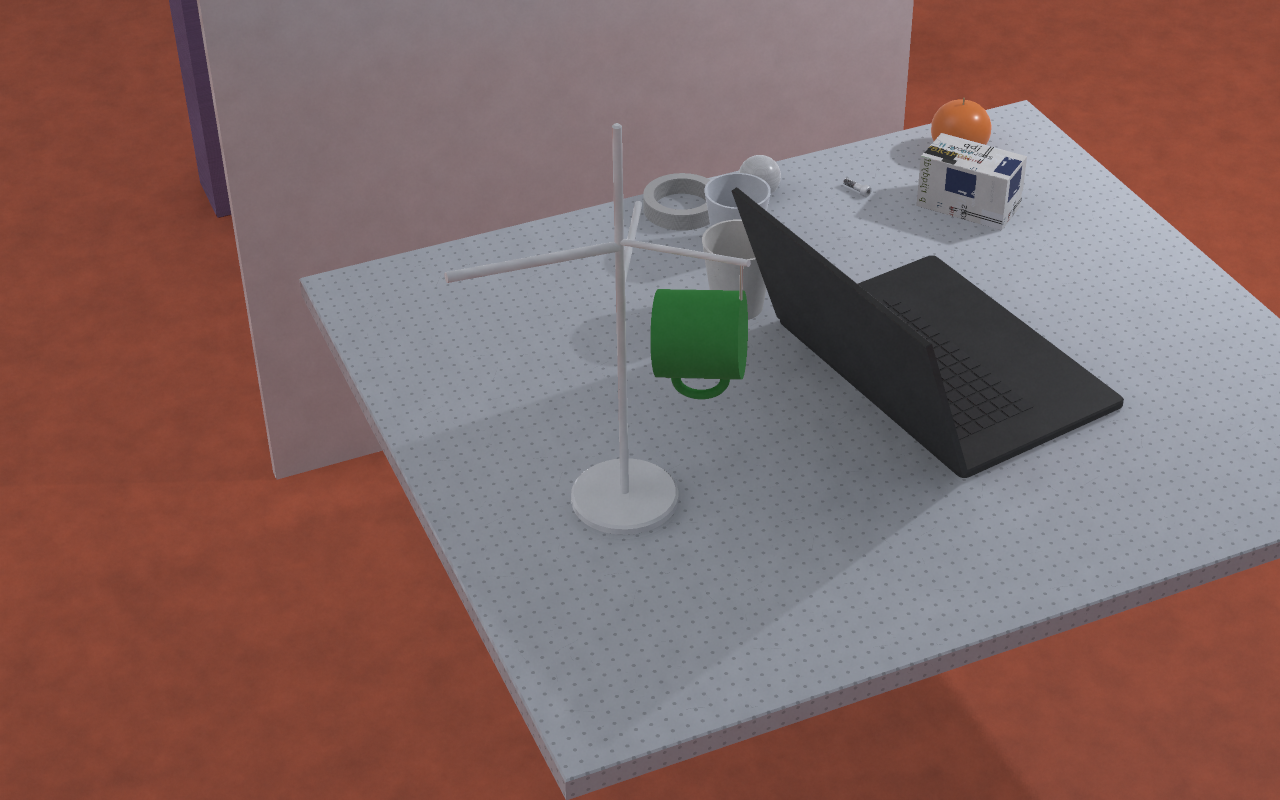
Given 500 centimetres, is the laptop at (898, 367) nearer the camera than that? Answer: yes
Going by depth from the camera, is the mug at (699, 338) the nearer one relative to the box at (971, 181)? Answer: yes
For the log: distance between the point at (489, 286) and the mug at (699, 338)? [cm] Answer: approx. 67 centimetres
